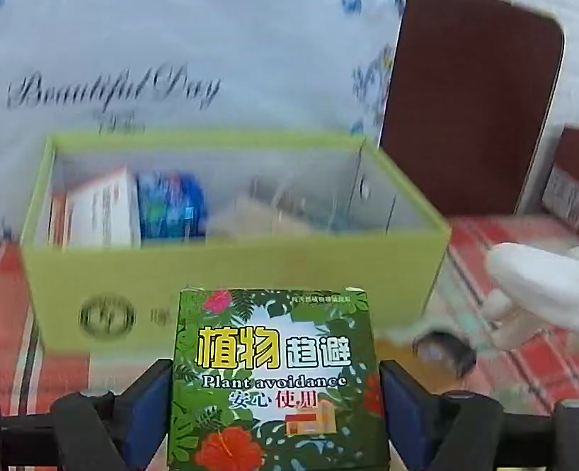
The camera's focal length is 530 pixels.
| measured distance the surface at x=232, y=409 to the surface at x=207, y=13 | 13.3 inches. |
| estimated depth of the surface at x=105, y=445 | 3.2 inches. |
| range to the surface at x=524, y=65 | 19.4 inches. |
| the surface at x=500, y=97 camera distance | 19.9 inches. |
